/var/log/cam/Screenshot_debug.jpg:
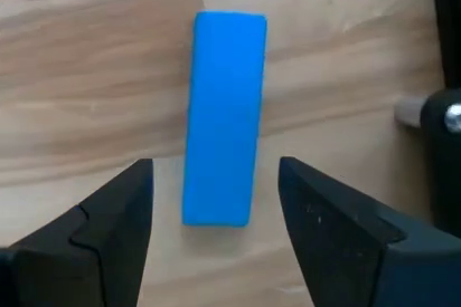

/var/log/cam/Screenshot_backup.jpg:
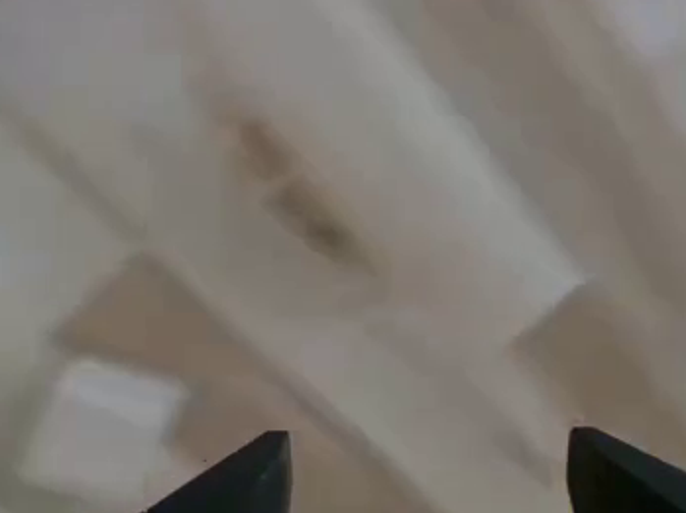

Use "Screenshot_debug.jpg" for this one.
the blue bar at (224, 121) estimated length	76 millimeters
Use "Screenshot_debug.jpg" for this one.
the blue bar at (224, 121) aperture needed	26 millimeters
